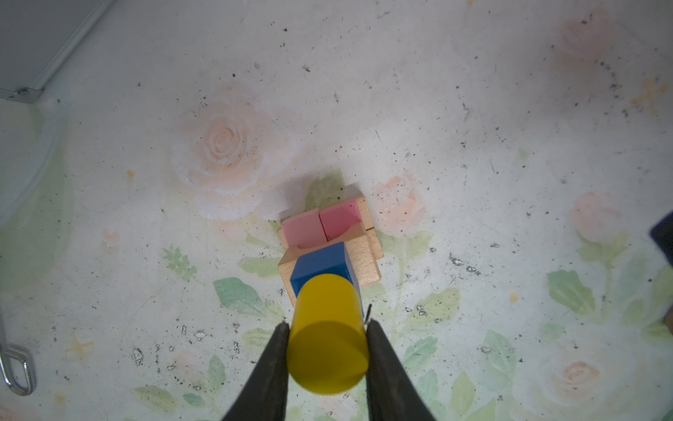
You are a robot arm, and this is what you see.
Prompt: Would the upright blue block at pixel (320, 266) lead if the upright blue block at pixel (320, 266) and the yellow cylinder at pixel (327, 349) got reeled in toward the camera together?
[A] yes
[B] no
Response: B

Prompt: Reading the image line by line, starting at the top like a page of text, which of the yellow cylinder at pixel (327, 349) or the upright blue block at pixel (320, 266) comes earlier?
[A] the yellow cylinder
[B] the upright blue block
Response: B

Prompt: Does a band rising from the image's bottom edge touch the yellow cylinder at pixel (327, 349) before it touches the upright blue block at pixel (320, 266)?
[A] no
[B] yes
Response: B

